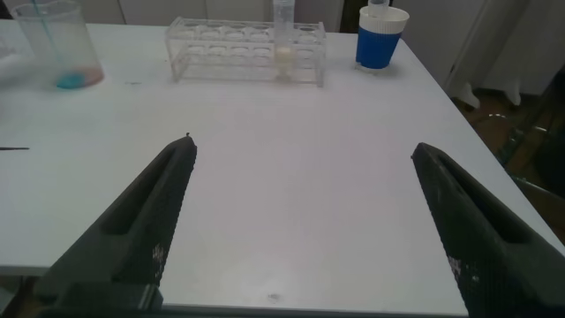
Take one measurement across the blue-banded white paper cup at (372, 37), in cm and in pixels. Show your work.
Physical span ~ 6.3 cm
Edges: (359, 36), (398, 40)
Span in pixels = sqrt((398 - 359)**2 + (40 - 36)**2) = 39 px
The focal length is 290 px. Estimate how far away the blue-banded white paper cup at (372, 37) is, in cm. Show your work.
Depth = focal length * physical span / span in pixels = 290 * 6.3 / 39 = 46.8 cm
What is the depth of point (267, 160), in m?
0.33
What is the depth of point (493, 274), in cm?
7.3
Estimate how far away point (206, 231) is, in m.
0.26
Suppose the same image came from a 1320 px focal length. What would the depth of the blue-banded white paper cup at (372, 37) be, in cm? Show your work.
Depth = focal length * physical span / span in pixels = 1320 * 6.3 / 39 = 213.2 cm
